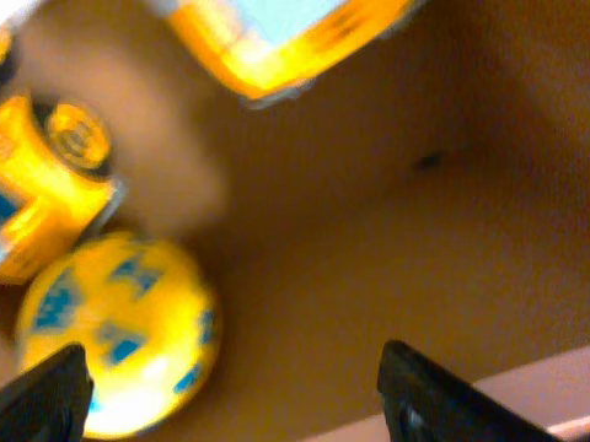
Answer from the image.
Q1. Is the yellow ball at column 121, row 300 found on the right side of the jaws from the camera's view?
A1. no

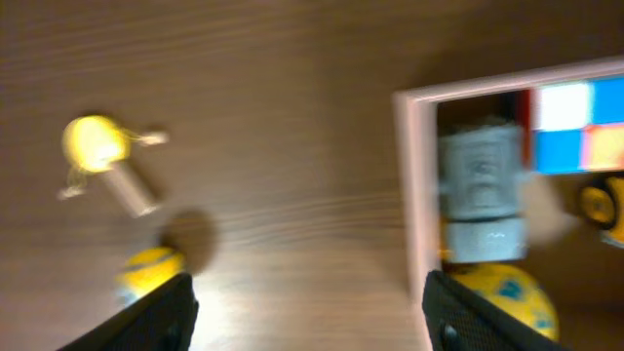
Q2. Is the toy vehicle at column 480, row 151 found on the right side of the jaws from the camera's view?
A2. yes

